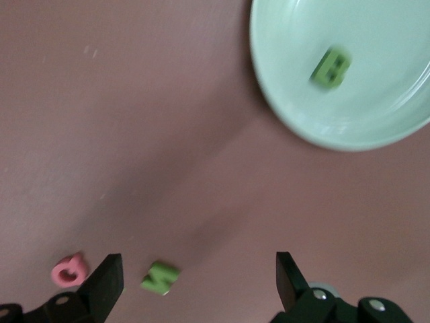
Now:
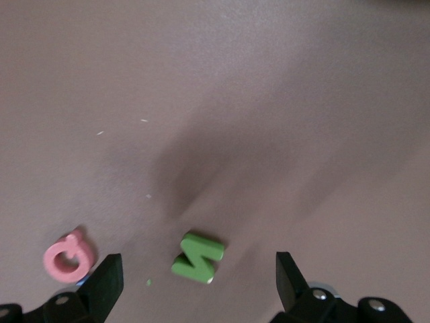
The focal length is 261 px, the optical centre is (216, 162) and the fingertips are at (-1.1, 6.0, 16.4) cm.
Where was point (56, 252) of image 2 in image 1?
[61, 269]
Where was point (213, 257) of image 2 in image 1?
[170, 279]
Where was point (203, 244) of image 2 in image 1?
[165, 270]
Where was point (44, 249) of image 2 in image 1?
[51, 264]
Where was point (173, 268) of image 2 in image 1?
[141, 284]
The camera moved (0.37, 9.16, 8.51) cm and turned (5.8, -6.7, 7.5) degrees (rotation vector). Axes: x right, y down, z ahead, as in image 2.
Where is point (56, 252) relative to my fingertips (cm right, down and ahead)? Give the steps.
In image 1: (61, 269)
Lens distortion: small
With the camera's turn undone = (61, 269) rotated by (-5.8, 6.7, -7.5) degrees = (110, 312)
Parallax in y = 312 - 252 = 60 px
Pixels from centre = 312 - 162 = 150 px
Depth = (focal length × move down - pixels from centre × move ahead) / parallax = (261 × 9.16 - 150 × 8.51) / 60 = (2390.76 - 1276.5) / 60 = 1114.26 / 60 = 18.6 cm
Right of the camera ≈ -11.6 cm
Down from the camera ≈ 6.5 cm
Offset = (right, down, depth) - fingertips = (-11.6, 6.5, 18.6) - (-1.1, 6.0, 16.4) = (-10.5, 0.5, 2.2) cm
Between the fingers? no
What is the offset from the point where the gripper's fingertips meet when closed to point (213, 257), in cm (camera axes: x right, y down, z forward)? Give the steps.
In image 1: (170, 279)
Lens distortion: small
With the camera's turn undone = (170, 279) rotated by (-5.8, 6.7, -7.5) degrees = (217, 314)
Parallax in y = 314 - 257 = 57 px
Pixels from centre = 314 - 162 = 152 px
Depth = (focal length × move down - pixels from centre × move ahead) / parallax = (261 × 9.16 - 152 × 8.51) / 57 = (2390.76 - 1293.52) / 57 = 1097.24 / 57 = 19.2 cm
Right of the camera = (x - centre x) × depth / focal length = (213 - 216) × 19.2 / 261 = -0.2 cm
Down from the camera = (y - centre y) × depth / focal length = (257 - 162) × 19.2 / 261 = 7.0 cm
Offset = (right, down, depth) - fingertips = (-0.2, 7.0, 19.2) - (-1.1, 6.0, 16.4) = (0.9, 1.0, 2.8) cm
Between the fingers? no
